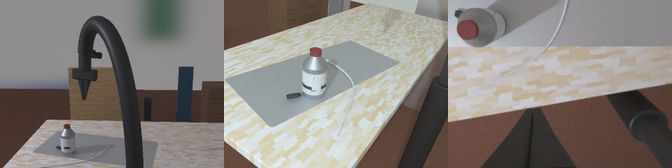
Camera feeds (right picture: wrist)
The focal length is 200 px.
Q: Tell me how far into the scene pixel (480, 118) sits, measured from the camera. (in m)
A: Roughly 1.437 m.
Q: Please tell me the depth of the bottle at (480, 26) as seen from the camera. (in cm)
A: Estimated at 30.4 cm.
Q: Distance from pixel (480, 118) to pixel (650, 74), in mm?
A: 1284 mm
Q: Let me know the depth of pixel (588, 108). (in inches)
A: The camera is 56.7 in from pixel (588, 108).
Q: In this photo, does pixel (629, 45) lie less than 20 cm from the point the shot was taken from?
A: No.
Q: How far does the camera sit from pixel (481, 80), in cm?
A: Approximately 45.7 cm.
